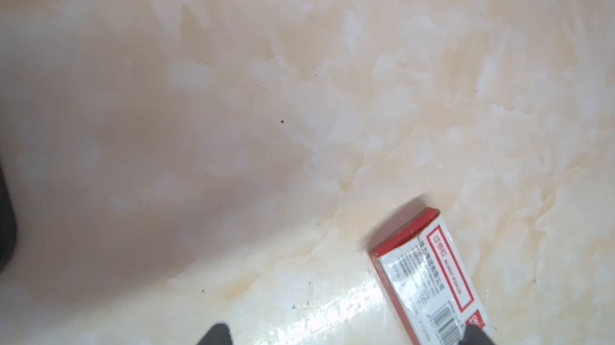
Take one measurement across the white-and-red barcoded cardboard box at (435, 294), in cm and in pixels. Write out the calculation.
True span ≈ 4.1 cm
Opposite edges: (398, 312), (471, 277)
Apparent span = sqrt((471 - 398)^2 + (312 - 277)^2) = 81 px
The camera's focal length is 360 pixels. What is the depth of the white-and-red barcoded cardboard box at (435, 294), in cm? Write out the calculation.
Depth = focal length * true span / apparent span = 360 * 4.1 / 81 = 18.2 cm
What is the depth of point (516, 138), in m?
0.212
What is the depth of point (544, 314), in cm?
21.6
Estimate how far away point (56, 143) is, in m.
0.131
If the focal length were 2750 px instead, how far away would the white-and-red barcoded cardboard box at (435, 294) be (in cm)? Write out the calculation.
Depth = focal length * true span / apparent span = 2750 * 4.1 / 81 = 139.2 cm
